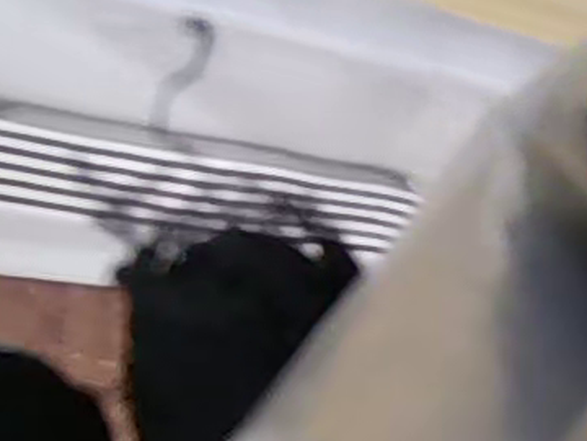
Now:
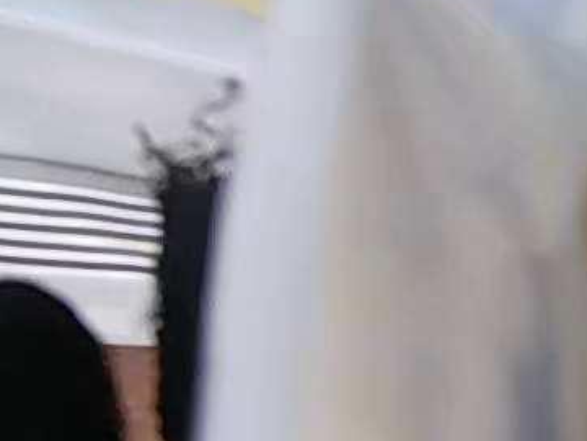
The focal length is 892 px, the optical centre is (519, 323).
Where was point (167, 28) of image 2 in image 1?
[351, 23]
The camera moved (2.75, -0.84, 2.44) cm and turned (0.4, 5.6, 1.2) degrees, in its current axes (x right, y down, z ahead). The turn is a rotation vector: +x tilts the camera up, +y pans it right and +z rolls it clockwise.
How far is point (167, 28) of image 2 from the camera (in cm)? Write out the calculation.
Same point in image 1: (351, 23)
Lens distortion: small
Corrected for the turn = (351, 23) rotated by (-0.4, -5.6, -1.2) degrees = (253, 27)
Shift in x = 253 - 167 = 86 px
Pixels from centre = 253 - 519 = -266 px
Depth = (focal length × move right - pixels from centre × move ahead) / shift = (892 × 2.75 - (-266) × 2.44) / 86 = (2453 - (-649.04)) / 86 = 3102.04 / 86 = 36.1 cm
